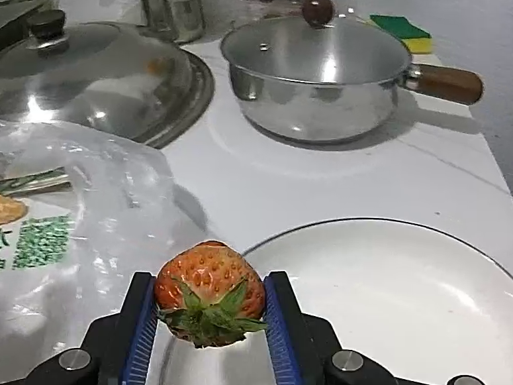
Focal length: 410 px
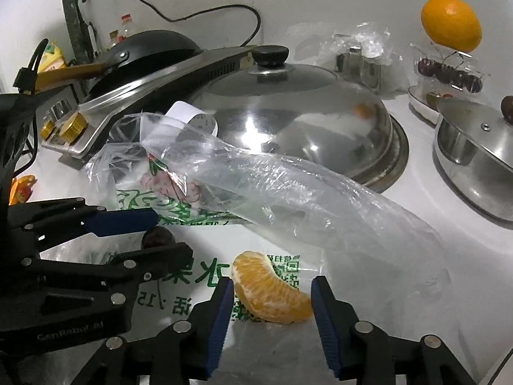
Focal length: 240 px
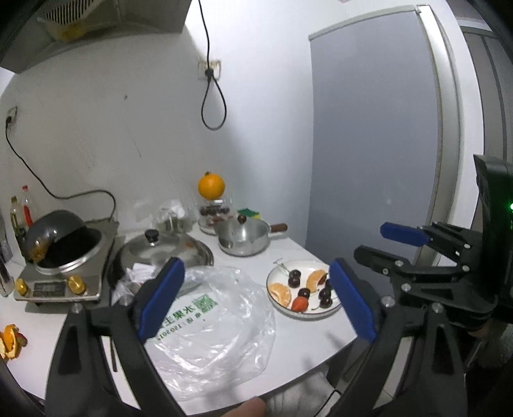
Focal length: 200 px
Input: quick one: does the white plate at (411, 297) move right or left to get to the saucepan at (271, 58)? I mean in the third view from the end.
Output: left
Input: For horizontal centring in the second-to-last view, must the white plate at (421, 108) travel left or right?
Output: left
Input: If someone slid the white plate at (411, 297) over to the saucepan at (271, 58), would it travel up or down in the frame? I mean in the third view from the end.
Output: up
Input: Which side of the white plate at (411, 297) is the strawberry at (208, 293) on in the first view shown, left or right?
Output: left
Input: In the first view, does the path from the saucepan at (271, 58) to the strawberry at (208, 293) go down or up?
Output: down
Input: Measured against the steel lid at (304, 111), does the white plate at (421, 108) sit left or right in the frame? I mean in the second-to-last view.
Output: right
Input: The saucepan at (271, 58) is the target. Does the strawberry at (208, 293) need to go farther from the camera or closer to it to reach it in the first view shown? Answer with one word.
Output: farther
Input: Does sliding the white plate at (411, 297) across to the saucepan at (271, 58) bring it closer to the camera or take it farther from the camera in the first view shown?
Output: farther
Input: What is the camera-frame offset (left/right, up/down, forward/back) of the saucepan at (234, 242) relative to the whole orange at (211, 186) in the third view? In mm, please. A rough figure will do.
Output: right: 88, down: 169 and back: 100
